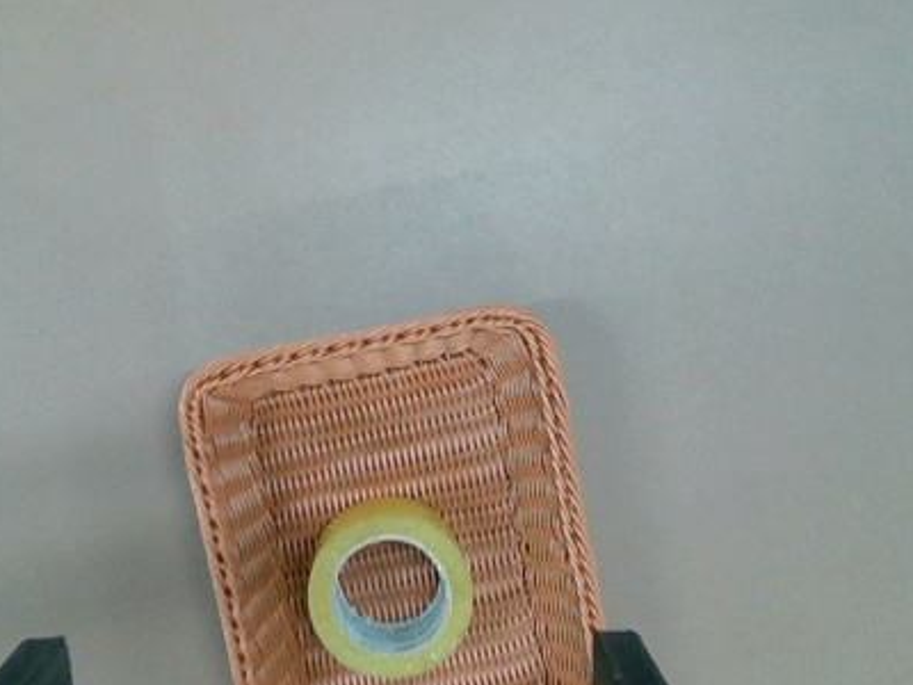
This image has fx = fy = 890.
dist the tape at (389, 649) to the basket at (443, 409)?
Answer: 16.7 cm.
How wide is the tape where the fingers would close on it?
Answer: 10.7 cm.
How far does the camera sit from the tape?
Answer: 59.8 cm.
